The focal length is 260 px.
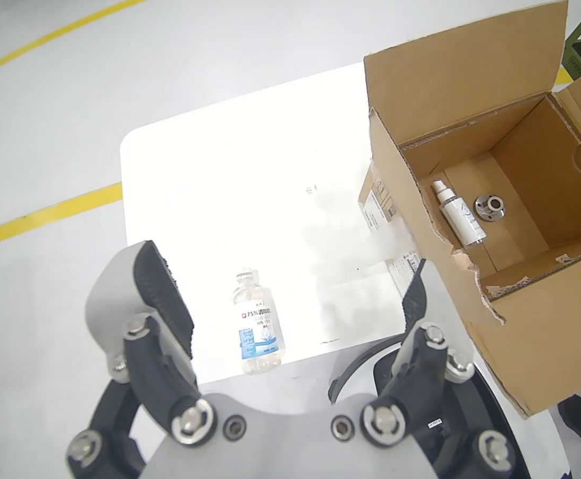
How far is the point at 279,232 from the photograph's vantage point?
0.508 metres

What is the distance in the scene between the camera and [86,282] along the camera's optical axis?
3.685 feet

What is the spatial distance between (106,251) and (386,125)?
4.231ft

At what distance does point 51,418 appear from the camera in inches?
39.14

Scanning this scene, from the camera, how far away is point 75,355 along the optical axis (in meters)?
1.050

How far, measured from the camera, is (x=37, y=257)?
1.167 meters

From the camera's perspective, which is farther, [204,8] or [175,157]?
[204,8]

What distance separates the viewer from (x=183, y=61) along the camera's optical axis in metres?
1.316

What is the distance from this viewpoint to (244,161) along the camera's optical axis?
541 millimetres

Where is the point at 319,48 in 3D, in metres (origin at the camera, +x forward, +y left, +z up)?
(1.271, -0.144, 0.956)

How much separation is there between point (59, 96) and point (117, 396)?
1.957 meters

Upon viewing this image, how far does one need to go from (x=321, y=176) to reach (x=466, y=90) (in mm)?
267

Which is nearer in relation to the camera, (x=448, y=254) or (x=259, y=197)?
(x=448, y=254)

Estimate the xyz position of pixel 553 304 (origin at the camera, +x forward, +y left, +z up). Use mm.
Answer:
(268, -300, -73)

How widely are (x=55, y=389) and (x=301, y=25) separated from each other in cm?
210.2

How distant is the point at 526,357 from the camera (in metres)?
0.256

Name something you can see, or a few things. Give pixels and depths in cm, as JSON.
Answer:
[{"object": "brown cardboard box", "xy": [547, 337], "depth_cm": 25.8}, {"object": "white table", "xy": [215, 168], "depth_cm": 54.7}, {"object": "small white spray bottle", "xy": [457, 214], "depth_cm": 44.6}]

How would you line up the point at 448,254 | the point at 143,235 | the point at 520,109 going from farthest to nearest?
the point at 143,235 → the point at 520,109 → the point at 448,254
